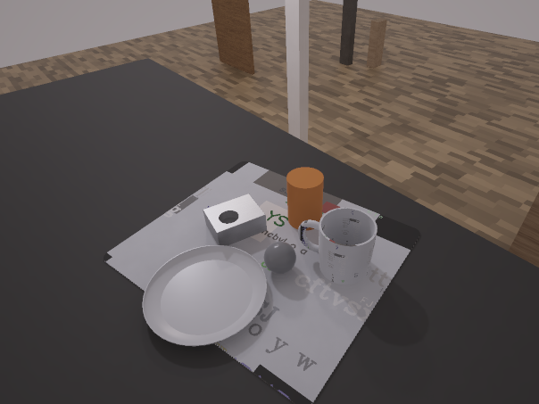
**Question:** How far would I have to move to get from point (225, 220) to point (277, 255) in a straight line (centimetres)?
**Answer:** 12

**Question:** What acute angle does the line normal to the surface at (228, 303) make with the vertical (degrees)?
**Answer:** 0

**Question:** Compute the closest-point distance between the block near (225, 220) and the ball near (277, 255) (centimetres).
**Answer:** 6

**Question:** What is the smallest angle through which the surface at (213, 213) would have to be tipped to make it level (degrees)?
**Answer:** 1

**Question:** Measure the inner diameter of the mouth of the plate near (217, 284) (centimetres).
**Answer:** 15

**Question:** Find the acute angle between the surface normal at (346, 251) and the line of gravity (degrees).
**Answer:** 90

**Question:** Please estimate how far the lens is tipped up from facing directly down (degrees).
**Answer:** 51

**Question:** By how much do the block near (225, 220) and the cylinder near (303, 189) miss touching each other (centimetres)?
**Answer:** 4

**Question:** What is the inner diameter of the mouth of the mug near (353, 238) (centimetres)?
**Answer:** 7

